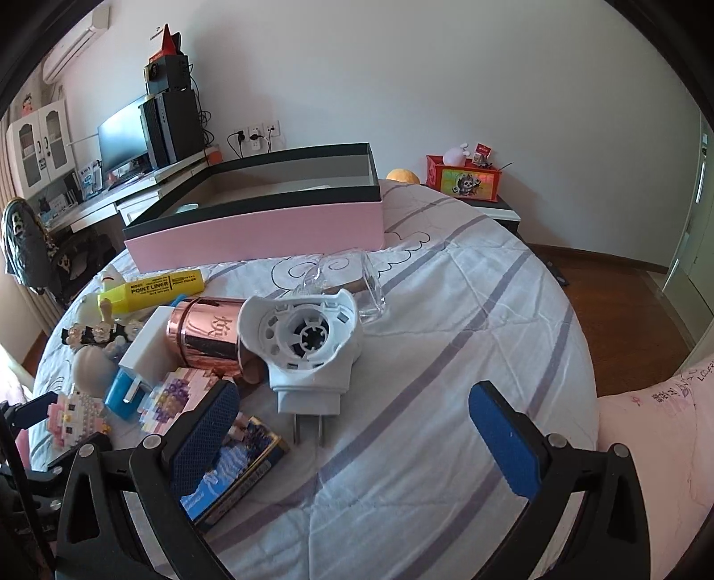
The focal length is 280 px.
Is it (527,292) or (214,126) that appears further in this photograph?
(214,126)

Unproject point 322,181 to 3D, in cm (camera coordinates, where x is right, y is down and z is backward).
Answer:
(-4.5, -19.2, -39.5)

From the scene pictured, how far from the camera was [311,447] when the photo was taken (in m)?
0.12

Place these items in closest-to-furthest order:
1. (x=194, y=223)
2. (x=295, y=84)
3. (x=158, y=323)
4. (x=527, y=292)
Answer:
(x=158, y=323) → (x=527, y=292) → (x=194, y=223) → (x=295, y=84)

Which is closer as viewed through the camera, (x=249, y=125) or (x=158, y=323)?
(x=158, y=323)

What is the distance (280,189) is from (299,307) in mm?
322

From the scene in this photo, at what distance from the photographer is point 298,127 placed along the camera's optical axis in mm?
1138

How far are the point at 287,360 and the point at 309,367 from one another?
11 millimetres

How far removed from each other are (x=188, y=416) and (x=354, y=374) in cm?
8.8

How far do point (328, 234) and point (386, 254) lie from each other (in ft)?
0.17

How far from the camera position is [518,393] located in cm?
12.2

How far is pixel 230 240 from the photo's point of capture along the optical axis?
23.0 cm

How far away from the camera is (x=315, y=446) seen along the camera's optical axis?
0.12 metres

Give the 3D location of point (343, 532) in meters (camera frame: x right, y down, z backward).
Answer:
(-0.003, 0.091, -0.083)

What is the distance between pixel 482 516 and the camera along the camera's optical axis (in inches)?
3.15

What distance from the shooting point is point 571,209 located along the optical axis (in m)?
1.25

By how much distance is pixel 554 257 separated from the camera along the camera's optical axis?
1.46 meters
